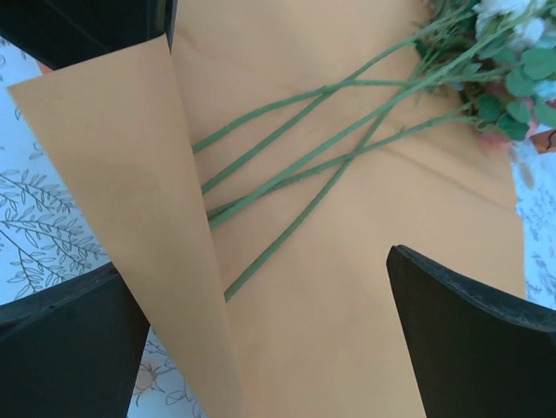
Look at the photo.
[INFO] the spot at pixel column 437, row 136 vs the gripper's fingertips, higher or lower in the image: higher
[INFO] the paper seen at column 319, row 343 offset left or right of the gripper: 1.2 inches right
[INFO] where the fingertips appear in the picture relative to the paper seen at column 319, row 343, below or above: above
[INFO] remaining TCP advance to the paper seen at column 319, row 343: 0.5 inches
